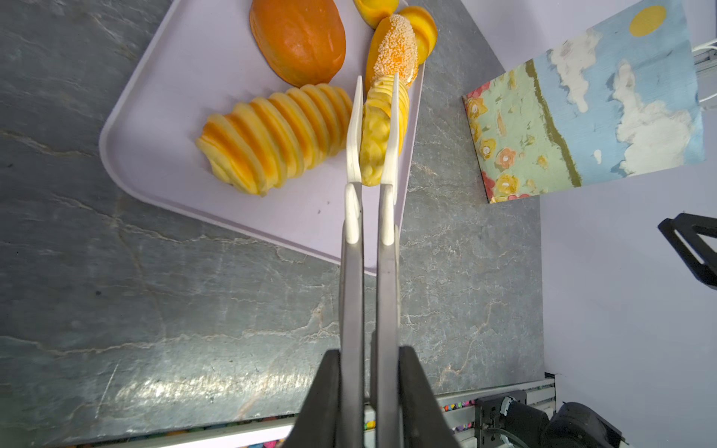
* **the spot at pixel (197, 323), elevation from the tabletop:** 0 mm.
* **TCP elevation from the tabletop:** 151 mm.
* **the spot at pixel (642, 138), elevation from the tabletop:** 221 mm.
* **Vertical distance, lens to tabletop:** 229 mm.
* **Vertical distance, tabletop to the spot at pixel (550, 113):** 131 mm.
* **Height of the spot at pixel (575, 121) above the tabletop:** 159 mm.
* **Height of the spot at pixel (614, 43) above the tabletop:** 211 mm.
